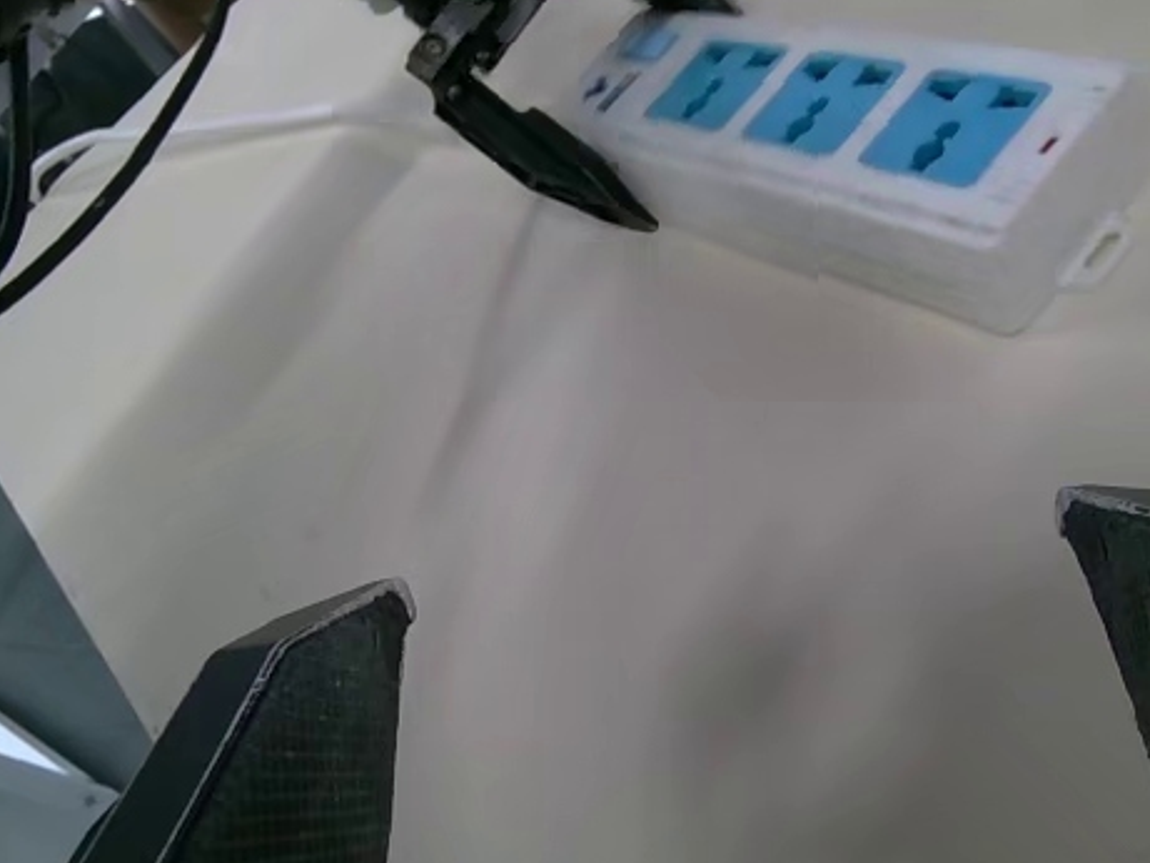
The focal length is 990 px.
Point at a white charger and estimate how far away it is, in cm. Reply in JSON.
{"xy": [961, 178], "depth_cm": 19.5}
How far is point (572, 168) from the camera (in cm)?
28.0
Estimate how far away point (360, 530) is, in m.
0.289
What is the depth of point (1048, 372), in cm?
19.4
